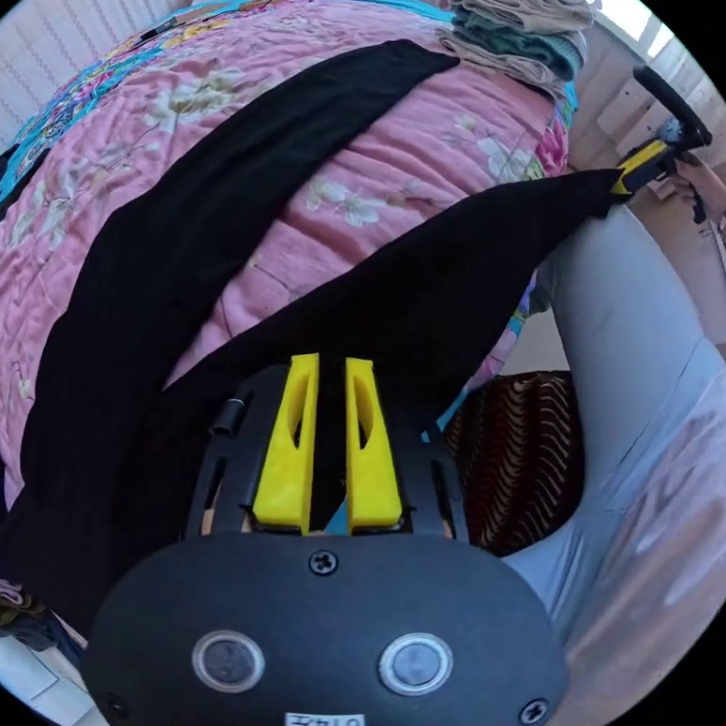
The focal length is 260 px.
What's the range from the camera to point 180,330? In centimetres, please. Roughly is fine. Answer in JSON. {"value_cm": 16}
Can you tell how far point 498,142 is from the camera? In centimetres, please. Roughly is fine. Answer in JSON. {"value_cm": 23}
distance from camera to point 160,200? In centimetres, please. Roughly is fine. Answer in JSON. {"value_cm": 17}
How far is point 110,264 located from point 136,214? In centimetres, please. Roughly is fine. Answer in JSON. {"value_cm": 6}
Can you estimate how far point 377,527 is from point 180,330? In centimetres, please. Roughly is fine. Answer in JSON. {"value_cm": 18}
